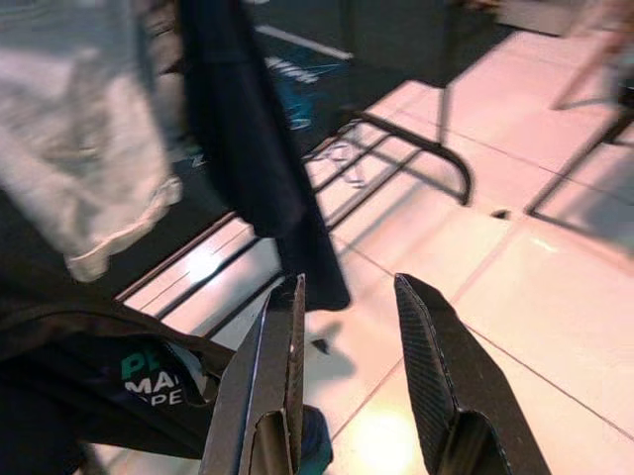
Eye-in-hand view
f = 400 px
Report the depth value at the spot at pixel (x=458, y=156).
103.6cm
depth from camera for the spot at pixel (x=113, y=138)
33.8cm
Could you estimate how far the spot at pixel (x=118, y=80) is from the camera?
34.8cm
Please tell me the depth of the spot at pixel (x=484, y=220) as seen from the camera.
104.7cm
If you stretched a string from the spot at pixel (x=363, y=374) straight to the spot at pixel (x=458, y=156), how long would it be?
59.5cm
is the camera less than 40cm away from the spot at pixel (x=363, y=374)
no
